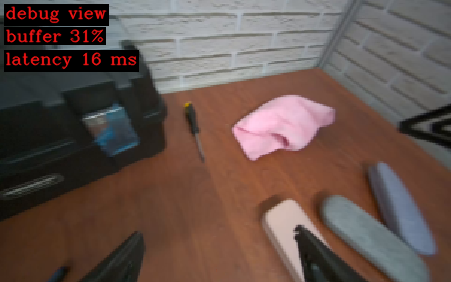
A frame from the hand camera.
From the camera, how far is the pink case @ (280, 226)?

25.5 cm

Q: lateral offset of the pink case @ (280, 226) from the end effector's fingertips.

9.3 cm to the right

